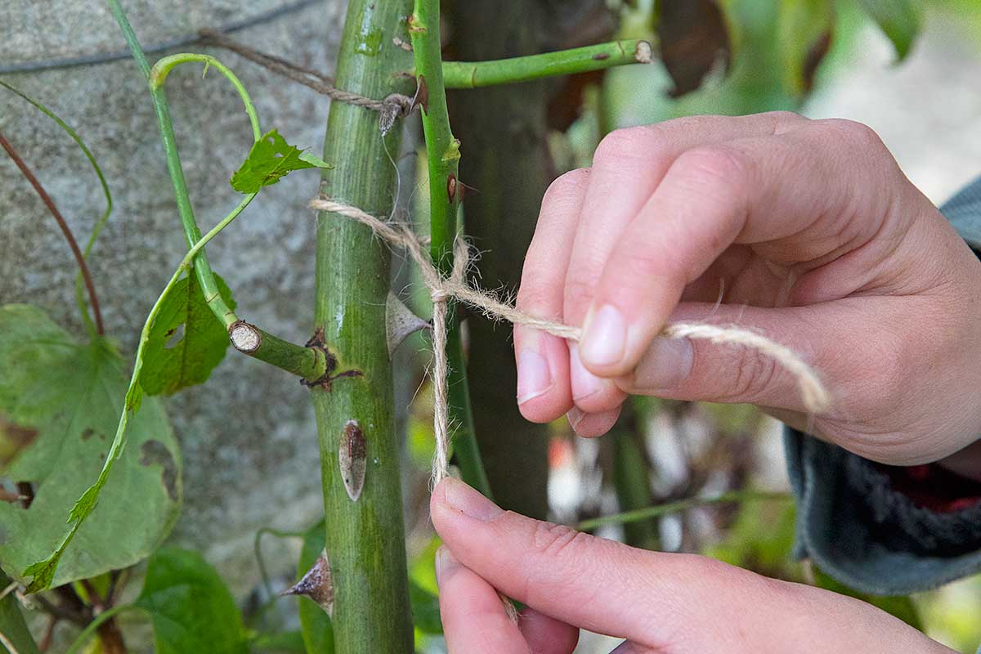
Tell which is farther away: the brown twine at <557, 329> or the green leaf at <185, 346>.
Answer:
I'd go with the green leaf.
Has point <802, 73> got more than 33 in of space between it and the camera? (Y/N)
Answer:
N
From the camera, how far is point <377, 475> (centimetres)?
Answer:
Around 26.3 cm.
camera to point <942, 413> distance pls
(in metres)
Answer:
Somewhere near 0.288 m.
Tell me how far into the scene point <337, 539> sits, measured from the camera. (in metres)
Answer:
About 0.261 m.
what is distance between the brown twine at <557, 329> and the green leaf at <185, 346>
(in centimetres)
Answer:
That's roughly 8.4 cm.
